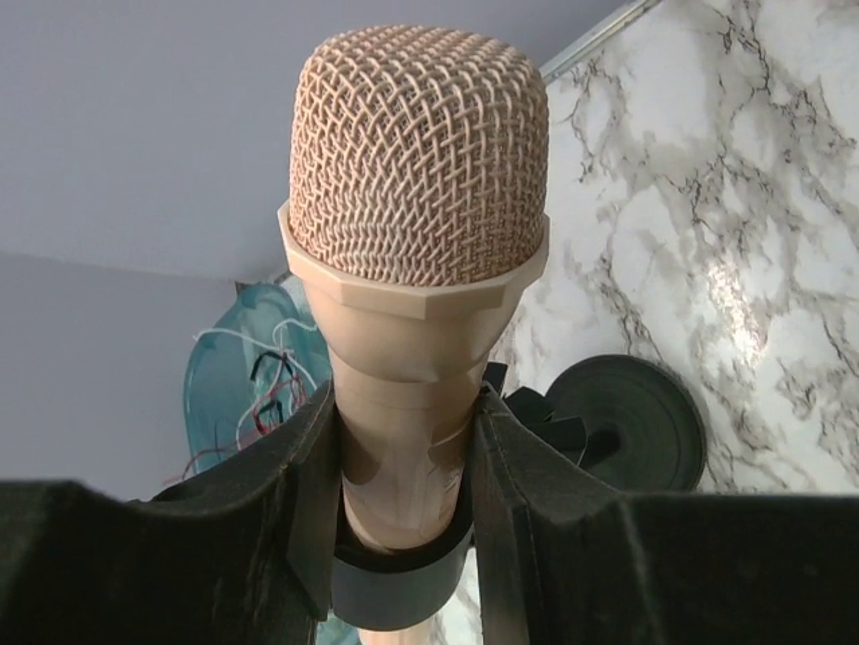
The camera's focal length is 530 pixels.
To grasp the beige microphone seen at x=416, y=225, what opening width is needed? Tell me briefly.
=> About 3.6 centimeters across.
